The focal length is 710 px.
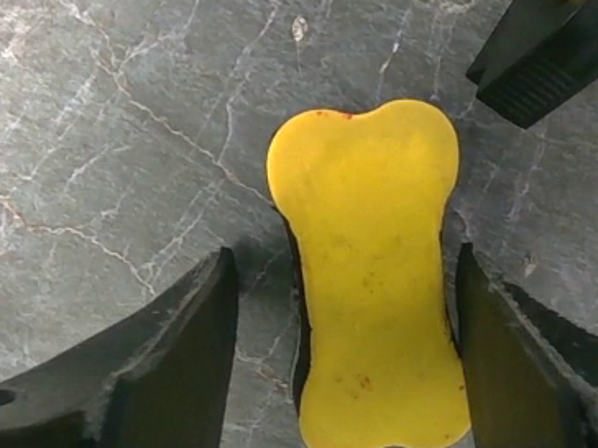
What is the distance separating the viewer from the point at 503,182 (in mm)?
153

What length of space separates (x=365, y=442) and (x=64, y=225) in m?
0.077

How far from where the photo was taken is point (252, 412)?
0.537 feet

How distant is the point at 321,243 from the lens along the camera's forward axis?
5.37 inches

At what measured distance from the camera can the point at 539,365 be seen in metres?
0.085

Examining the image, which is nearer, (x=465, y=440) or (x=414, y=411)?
(x=414, y=411)

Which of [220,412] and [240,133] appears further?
[240,133]

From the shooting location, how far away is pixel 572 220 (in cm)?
15.5

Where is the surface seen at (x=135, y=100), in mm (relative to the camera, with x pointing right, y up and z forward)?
(-33, 26, 149)

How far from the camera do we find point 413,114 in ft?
0.434

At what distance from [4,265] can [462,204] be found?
9.9 cm

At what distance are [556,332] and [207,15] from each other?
0.093 m

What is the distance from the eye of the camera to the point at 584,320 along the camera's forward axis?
16.0cm

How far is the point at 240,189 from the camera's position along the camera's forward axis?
15.3 cm

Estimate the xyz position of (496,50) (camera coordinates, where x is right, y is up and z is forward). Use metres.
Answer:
(0.039, 0.035, 0.137)

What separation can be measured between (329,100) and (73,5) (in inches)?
2.17

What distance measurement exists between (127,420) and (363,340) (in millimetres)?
73

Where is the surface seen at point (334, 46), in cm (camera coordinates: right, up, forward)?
(0.8, 3.7, 14.7)

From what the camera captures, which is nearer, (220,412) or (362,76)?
(220,412)

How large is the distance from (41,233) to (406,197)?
0.077m

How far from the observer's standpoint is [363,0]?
0.476ft
